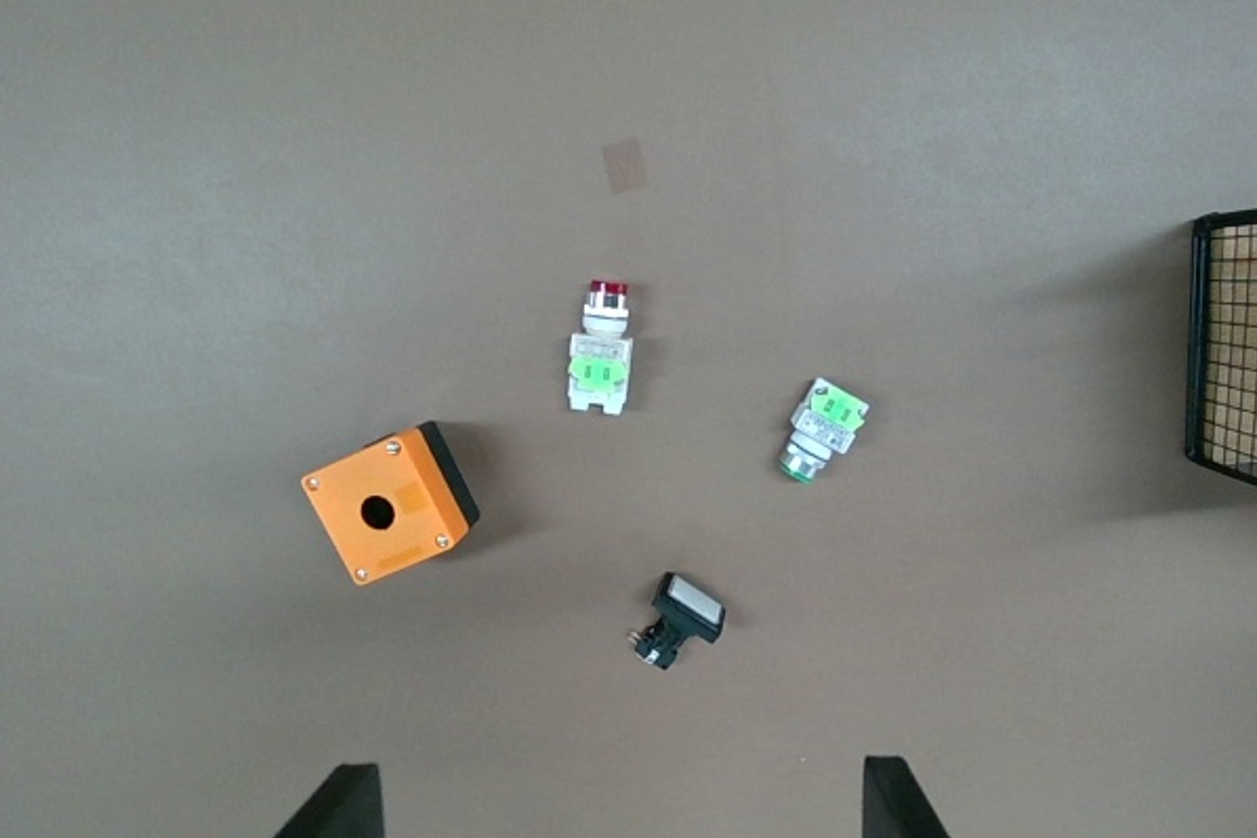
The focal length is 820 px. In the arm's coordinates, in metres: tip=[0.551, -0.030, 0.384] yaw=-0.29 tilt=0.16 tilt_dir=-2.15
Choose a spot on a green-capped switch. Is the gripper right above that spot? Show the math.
Green-capped switch: pixel (827, 427)
Spot straight below the gripper: (689, 425)
Error right in the image ≈ 0.088 m
Error up in the image ≈ 0.002 m
Image right, in the arm's axes = (cos(yaw), sin(yaw)) = (cos(-0.29), sin(-0.29)) = (0.958, -0.286)
Image up, in the arm's axes = (-sin(yaw), cos(yaw)) = (0.286, 0.958)
Move = error right * image right + error up * image up = 0.088 * (0.958, -0.286) + 0.002 * (0.286, 0.958) = (0.085, -0.023) m
Goal = tip + move = (0.551, -0.030) + (0.085, -0.023) = (0.636, -0.053) m
Length of the move = sqrt(0.085^2 + (-0.023)^2) = 0.088 m
Lined up (within 0.02 m)? 0.088 >= 0.02, so no
